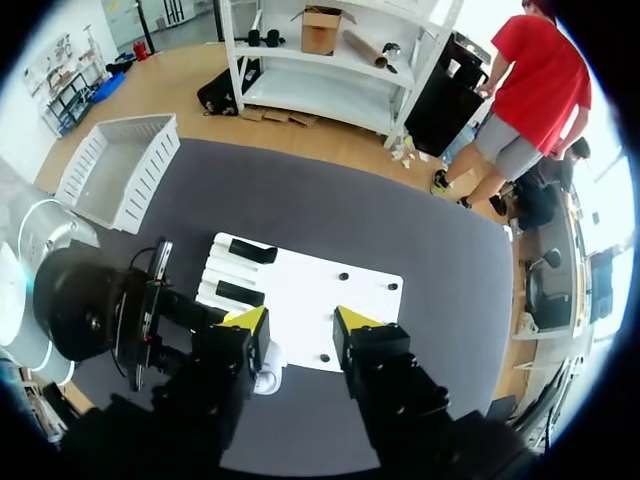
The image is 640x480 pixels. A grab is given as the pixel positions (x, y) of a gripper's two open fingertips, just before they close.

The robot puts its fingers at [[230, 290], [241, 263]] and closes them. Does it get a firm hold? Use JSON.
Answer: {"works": false, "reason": "misses"}

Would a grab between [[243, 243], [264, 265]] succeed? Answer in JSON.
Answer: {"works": false, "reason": "too_narrow"}

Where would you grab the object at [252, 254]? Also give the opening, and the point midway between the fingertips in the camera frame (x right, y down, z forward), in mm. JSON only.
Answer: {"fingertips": [[250, 269], [258, 240]], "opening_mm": 43, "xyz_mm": [-75, 30, 290]}

